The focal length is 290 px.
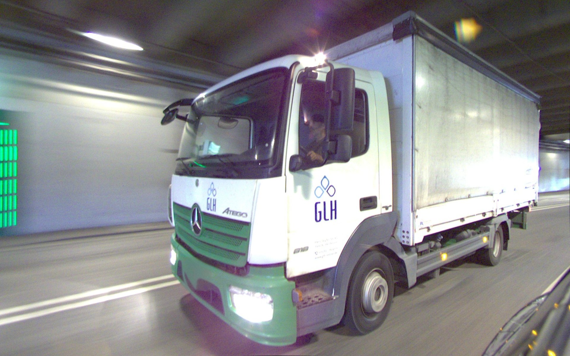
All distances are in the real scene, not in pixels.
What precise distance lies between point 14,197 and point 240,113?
616 cm

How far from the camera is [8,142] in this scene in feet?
21.8

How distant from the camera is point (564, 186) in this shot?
1135 inches

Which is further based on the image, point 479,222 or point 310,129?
point 479,222

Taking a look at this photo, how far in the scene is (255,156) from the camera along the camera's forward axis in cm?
274

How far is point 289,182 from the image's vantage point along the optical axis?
2286 mm

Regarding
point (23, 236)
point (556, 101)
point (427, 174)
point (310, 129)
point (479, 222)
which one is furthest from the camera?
point (556, 101)

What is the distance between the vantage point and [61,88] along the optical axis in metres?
7.31

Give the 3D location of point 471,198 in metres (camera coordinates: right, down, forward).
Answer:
(2.50, 0.30, 3.88)

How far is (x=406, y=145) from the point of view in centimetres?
327

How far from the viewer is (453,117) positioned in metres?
3.50

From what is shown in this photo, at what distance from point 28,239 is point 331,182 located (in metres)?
6.94

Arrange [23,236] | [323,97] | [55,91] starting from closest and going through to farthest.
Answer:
[323,97] < [23,236] < [55,91]

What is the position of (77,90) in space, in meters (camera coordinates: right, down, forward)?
(-5.20, -2.07, 7.53)

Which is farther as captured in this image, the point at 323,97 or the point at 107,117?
the point at 107,117

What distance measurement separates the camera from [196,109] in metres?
3.72

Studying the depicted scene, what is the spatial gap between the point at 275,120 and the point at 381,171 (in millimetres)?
2135

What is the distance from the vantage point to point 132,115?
833 centimetres

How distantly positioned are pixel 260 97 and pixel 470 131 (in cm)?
280

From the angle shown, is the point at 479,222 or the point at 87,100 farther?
the point at 87,100

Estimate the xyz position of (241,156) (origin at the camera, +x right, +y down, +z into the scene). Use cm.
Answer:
(-44, -20, 326)

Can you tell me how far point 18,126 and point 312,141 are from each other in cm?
773

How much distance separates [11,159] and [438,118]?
8570mm
